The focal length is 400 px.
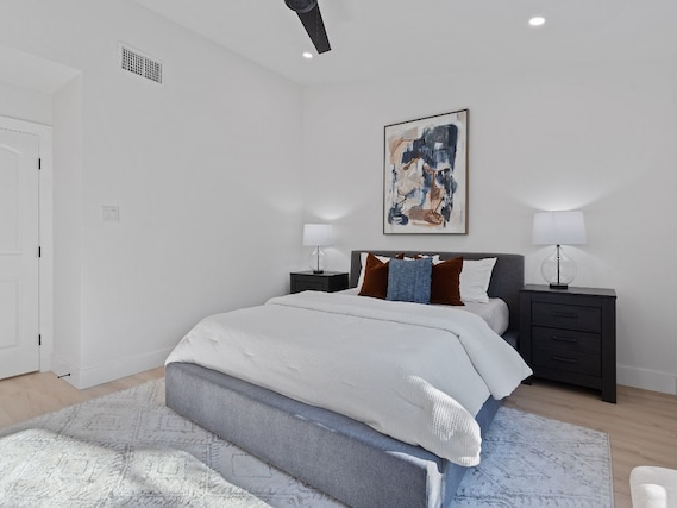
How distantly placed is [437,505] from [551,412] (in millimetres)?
1507

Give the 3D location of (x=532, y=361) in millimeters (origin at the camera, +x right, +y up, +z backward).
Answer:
(1456, -804, -2992)

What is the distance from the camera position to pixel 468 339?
201 centimetres

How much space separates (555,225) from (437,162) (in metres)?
1.25

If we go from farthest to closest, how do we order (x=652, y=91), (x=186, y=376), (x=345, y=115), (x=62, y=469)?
1. (x=345, y=115)
2. (x=652, y=91)
3. (x=186, y=376)
4. (x=62, y=469)

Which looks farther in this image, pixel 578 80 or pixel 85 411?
pixel 578 80

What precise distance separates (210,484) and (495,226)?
297 centimetres

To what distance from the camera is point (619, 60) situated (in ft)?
9.95

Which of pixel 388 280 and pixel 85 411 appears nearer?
pixel 85 411

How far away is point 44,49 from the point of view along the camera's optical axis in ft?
8.75

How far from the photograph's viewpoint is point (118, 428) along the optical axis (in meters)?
2.27

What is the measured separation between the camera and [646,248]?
2.96m

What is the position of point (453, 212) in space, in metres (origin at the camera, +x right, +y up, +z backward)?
(1.08, 0.39, -3.74)

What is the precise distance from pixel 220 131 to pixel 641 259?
12.2 ft

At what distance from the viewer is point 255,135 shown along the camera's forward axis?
4175mm

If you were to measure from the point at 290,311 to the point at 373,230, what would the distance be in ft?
6.48

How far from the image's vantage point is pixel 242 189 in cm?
404

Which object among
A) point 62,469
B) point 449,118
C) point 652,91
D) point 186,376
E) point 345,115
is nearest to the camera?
point 62,469

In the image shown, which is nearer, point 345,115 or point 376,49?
point 376,49

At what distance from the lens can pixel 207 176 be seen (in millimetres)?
3695

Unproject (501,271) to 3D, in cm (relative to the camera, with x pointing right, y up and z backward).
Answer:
(140, -15, -341)

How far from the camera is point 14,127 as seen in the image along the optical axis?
10.2 feet

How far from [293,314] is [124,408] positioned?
126 centimetres
